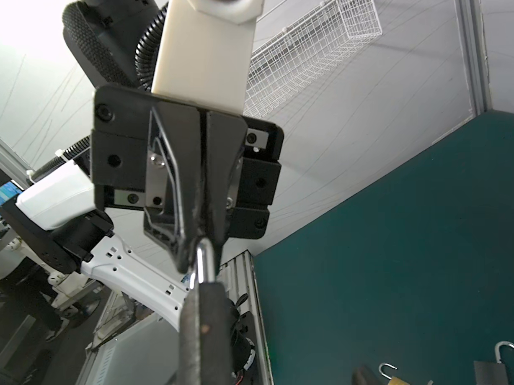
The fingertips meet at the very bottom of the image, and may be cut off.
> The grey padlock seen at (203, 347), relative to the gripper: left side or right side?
Left
